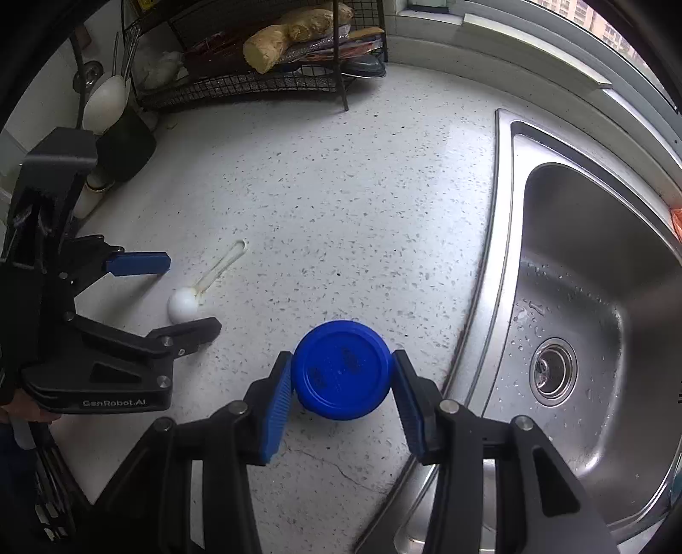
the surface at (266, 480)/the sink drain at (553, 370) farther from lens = the sink drain at (553, 370)
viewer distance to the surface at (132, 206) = 22.5 cm
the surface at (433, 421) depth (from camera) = 6.9 cm
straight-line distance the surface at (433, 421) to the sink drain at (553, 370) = 38.4 cm
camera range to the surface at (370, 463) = 12.6 cm
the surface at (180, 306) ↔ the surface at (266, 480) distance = 13.5 cm
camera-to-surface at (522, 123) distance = 18.0 cm
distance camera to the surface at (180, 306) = 16.3 cm
